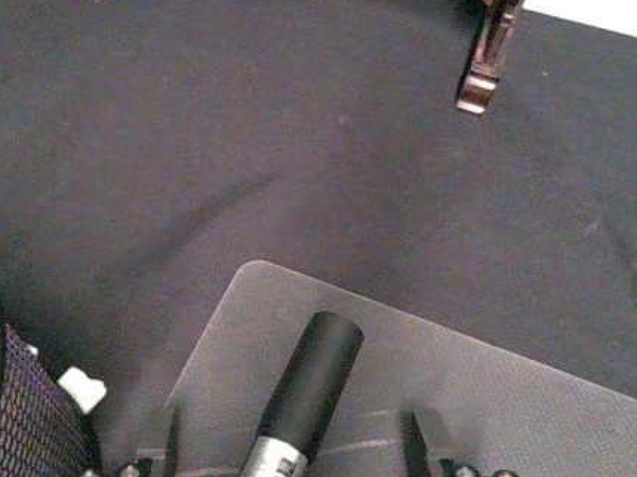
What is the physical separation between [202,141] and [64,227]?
0.233 feet

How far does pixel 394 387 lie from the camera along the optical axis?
19.9 centimetres

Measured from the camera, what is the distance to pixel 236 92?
0.278 m

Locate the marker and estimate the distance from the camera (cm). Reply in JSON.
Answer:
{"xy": [292, 443], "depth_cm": 17.0}

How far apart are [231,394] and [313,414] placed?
0.031 metres

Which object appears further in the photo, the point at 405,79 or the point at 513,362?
the point at 405,79

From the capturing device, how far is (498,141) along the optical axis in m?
0.274

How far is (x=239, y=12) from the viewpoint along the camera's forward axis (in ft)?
1.031

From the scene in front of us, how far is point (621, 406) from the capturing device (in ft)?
0.671

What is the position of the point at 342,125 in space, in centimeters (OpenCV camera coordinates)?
(1.1, -5.2, 27.1)

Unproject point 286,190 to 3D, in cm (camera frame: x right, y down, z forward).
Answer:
(-1.4, -2.0, 24.6)

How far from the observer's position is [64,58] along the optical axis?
281 mm

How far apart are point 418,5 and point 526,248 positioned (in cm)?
16.3

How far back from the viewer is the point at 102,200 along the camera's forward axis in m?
0.233

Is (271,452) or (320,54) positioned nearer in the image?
(271,452)

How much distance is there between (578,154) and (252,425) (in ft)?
0.626

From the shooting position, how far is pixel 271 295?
8.45 inches

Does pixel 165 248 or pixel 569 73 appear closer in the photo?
pixel 165 248
